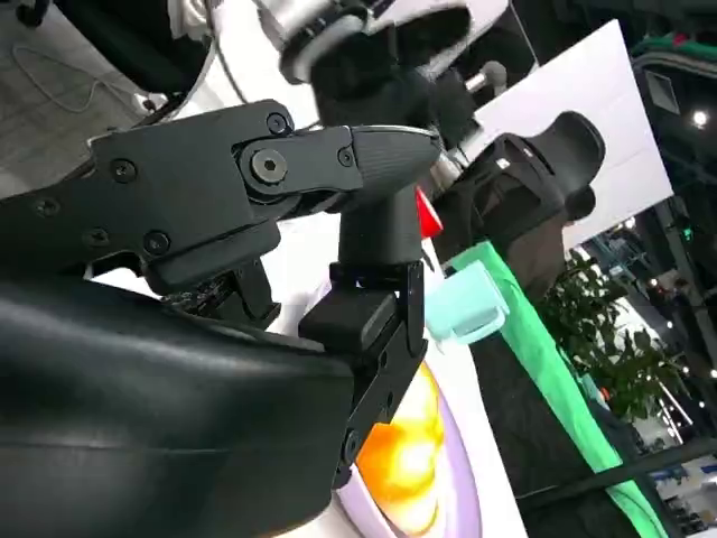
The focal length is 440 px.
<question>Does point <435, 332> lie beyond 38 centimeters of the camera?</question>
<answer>yep</answer>
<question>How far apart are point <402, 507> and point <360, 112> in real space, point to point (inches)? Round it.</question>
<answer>~9 inches</answer>
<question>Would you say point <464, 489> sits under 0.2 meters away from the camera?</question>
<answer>nope</answer>
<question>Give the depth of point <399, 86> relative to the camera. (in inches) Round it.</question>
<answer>~10 inches</answer>
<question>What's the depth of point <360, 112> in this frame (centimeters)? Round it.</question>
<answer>~27 centimeters</answer>
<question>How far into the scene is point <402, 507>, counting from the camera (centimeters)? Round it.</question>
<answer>~25 centimeters</answer>
